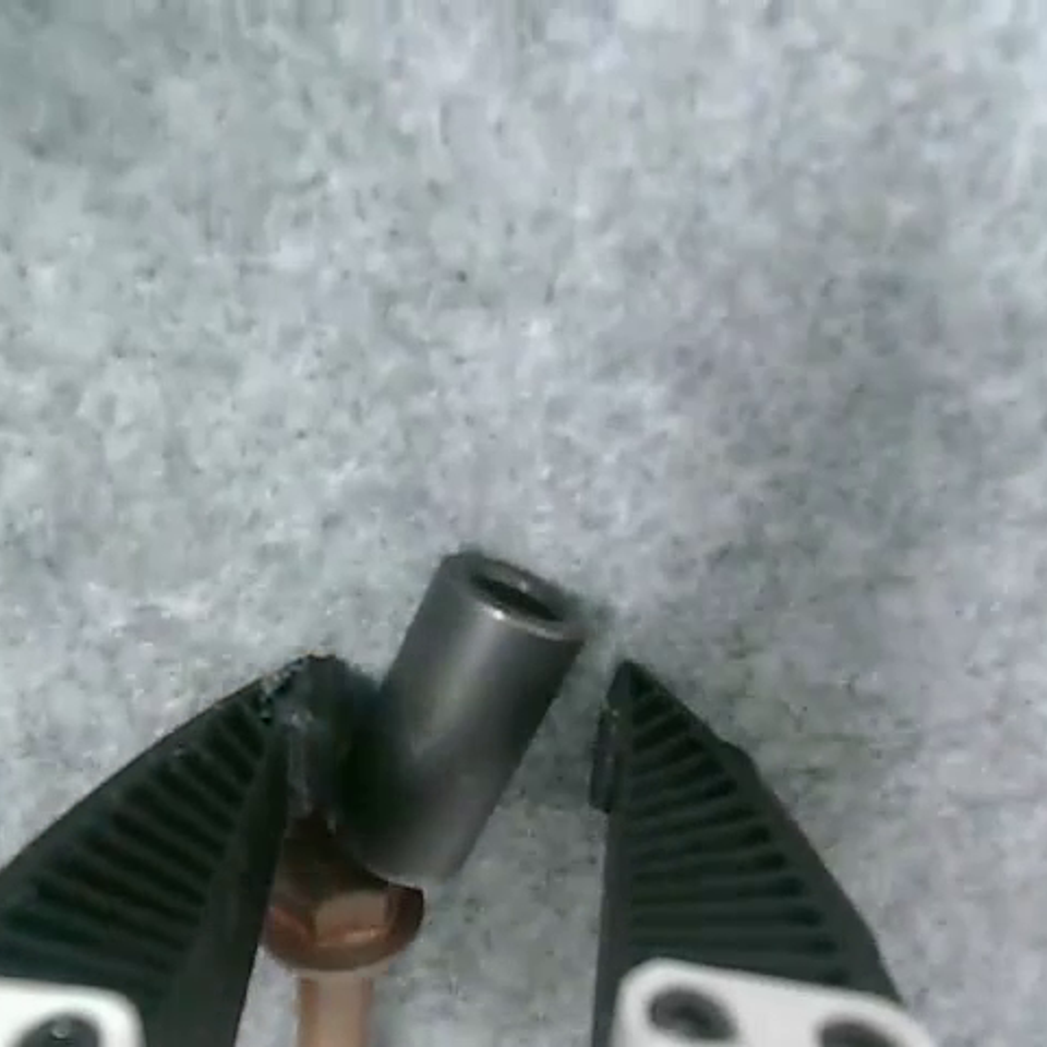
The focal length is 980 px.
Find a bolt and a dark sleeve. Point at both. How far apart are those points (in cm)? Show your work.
Bolt: at (339, 915), depth ≈ 11.1 cm
Dark sleeve: at (459, 731), depth ≈ 10.5 cm
Difference in the image plane ≈ 2.6 cm
Depth difference = 11.1 - 10.5 = 0.6 cm
Straight-line distance = √(difference in the image plane² + depth difference²) = √(2.6² + 0.6²) = 2.7 cm
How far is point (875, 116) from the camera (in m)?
0.10
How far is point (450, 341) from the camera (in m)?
0.11
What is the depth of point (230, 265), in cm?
10.1
